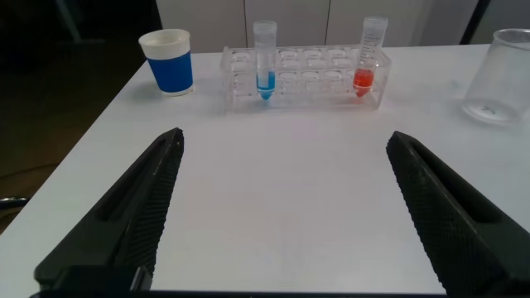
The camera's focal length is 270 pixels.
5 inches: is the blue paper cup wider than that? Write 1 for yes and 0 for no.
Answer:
0
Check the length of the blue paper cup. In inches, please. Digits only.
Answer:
4.3
